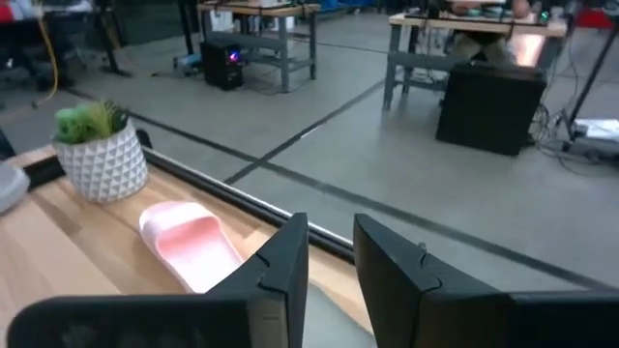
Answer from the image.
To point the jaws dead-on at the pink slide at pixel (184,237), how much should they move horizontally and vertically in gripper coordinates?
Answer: It's 18.8 cm left and 19.1 cm down.
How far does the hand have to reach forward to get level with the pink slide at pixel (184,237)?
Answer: 29.2 cm more.
